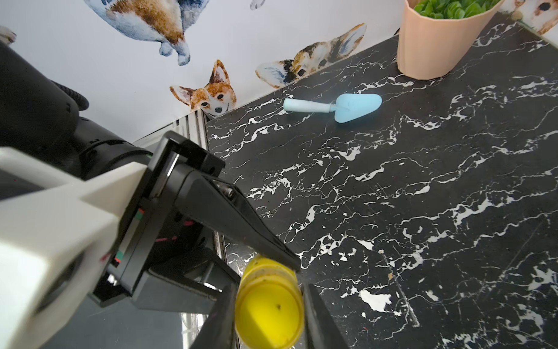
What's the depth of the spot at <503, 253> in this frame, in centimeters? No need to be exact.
approx. 29cm
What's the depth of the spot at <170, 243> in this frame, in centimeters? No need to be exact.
approx. 12cm
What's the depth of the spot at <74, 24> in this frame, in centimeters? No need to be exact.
approx. 35cm
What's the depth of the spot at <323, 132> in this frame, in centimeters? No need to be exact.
approx. 44cm
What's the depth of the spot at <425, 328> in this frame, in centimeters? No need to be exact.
approx. 28cm
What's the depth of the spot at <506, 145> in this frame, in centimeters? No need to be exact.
approx. 35cm
